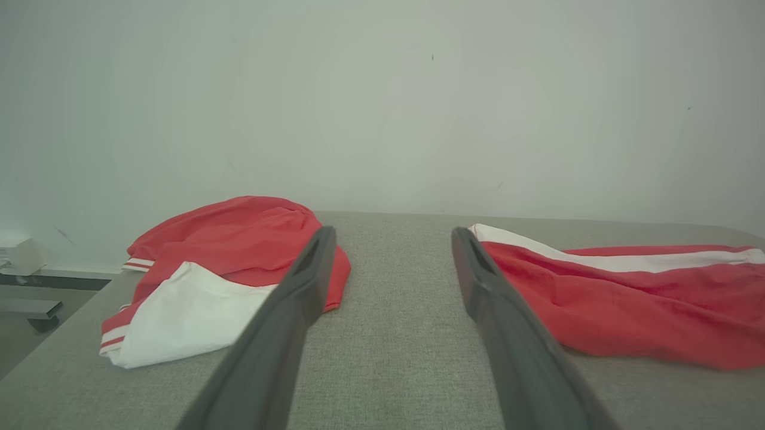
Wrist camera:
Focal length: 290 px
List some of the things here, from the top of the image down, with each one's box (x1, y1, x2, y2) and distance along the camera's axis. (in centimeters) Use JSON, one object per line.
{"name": "red and white jacket", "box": [100, 196, 350, 367], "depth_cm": 28.4}
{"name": "red and white jacket", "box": [470, 224, 765, 370], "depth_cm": 25.9}

